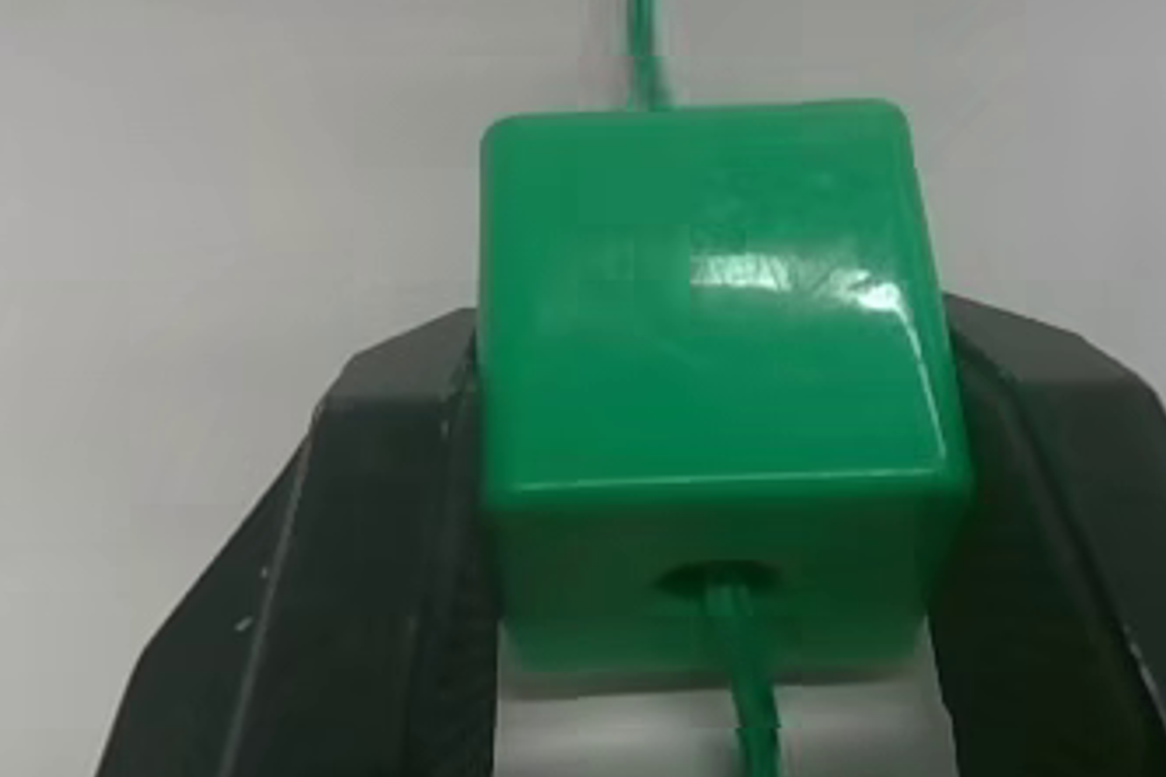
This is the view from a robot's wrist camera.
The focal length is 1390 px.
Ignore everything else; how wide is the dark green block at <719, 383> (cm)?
Maybe 3 cm.

